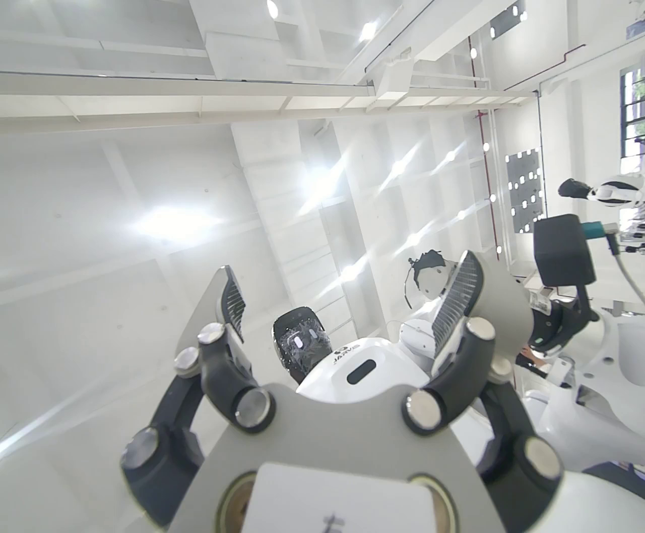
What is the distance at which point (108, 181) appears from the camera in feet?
7.400

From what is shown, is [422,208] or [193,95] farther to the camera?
[422,208]

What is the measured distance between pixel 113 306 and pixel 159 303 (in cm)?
37.1

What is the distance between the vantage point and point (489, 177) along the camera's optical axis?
6.002m

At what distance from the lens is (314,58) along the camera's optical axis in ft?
10.084

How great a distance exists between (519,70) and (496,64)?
0.533m

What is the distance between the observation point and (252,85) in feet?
6.656

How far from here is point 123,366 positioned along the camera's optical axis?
233.3 cm

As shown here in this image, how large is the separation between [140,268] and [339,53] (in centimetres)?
388.7

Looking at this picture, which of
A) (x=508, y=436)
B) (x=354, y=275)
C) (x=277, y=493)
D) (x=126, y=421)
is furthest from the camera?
(x=354, y=275)

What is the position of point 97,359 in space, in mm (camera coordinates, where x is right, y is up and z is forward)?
(-2427, -1089, 2228)

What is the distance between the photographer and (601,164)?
4537mm

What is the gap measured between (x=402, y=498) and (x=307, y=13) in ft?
14.418

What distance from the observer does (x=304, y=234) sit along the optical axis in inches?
122.10

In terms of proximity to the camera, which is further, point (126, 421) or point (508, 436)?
point (126, 421)

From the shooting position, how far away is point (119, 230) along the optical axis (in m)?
2.280

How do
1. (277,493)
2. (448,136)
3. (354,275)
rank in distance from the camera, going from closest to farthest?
1. (277,493)
2. (354,275)
3. (448,136)

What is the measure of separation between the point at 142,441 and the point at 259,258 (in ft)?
10.255

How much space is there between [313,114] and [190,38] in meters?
1.528

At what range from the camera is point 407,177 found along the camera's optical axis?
4.470 metres

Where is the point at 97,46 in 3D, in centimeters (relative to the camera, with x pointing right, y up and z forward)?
(-218.3, 180.3, 197.7)

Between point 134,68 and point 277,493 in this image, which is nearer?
point 277,493

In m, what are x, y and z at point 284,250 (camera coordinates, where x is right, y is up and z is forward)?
(-0.748, -0.017, 2.933)
